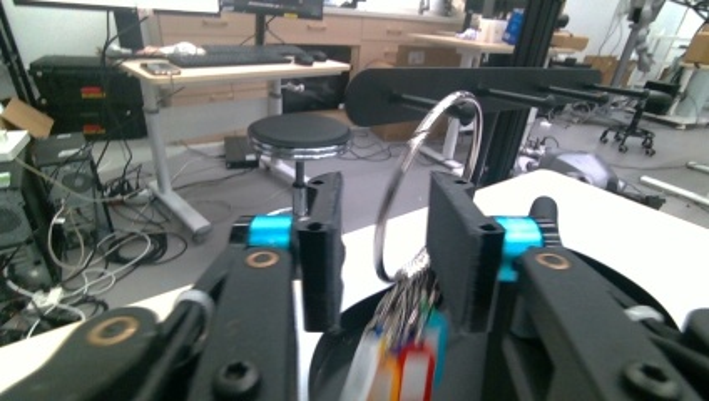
Question: Camera distance of the black rack seen at (467,82)?
a) 0.2 m b) 0.3 m
Answer: a

Question: i need the depth for pixel (139,45)
a) 0.8 m b) 1.3 m
Answer: b

Question: Check if pixel (131,82) is closer to camera than pixel (549,134).
a) No b) Yes
Answer: b

